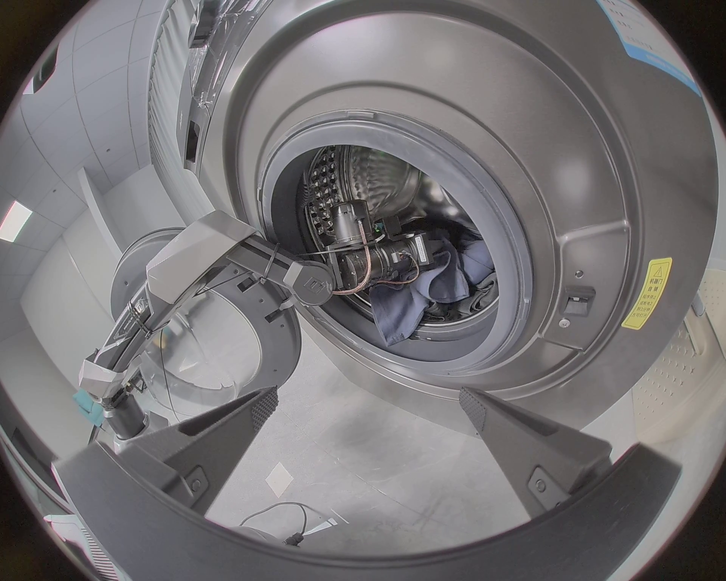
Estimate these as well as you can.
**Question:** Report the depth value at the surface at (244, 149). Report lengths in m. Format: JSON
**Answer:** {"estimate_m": 0.161}

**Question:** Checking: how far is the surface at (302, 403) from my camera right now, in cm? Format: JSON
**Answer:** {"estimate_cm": 66.8}

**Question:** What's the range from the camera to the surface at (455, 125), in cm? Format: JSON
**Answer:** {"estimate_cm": 7.2}

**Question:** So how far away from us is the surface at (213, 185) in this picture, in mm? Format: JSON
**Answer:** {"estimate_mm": 243}

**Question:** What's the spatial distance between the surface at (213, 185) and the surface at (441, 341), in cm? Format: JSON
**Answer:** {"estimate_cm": 43.2}

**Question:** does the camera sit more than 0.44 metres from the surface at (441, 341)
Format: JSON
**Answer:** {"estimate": false}

